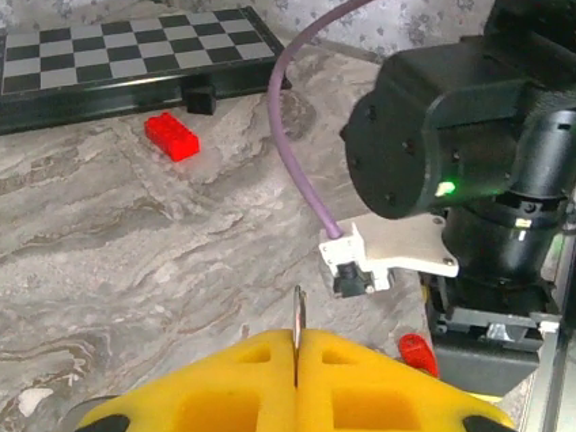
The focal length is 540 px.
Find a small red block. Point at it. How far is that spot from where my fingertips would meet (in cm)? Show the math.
Where the fingertips would meet: pixel (293, 363), depth ≈ 9.3 cm
Small red block: pixel (163, 128), depth ≈ 57.6 cm
Forward = object depth − fingertip depth = 57.6 − 9.3 = 48.3 cm
Right of the fingertips ≈ -13.4 cm
Down from the fingertips ≈ -7.2 cm
Total distance = √(forward² + right² + down²) = √(48.3² + (-13.4)² + (-7.2)²) = 50.6 cm
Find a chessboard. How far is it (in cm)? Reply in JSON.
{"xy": [55, 76], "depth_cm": 61.5}
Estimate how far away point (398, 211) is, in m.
0.225
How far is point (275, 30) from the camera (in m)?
0.904
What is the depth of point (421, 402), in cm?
6.7
